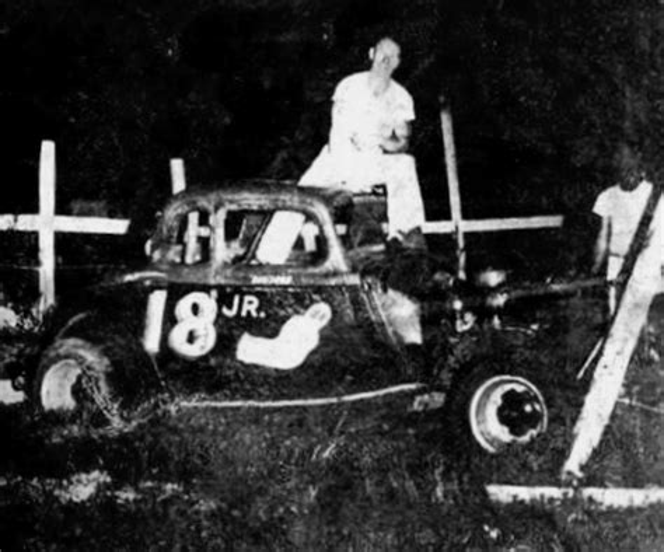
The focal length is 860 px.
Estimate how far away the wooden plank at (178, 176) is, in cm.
520.7
